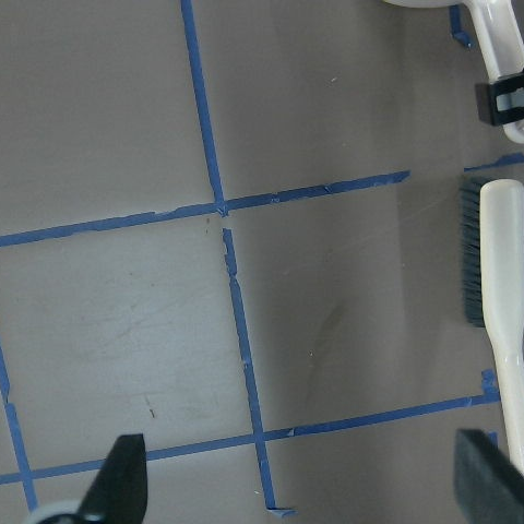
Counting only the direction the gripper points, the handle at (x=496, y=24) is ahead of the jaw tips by 29.4 centimetres.
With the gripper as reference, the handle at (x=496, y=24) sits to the right.
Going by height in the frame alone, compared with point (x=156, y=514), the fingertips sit higher.
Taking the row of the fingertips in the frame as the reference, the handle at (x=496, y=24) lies above it.
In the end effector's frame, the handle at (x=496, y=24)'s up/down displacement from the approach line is 22.8 centimetres up.
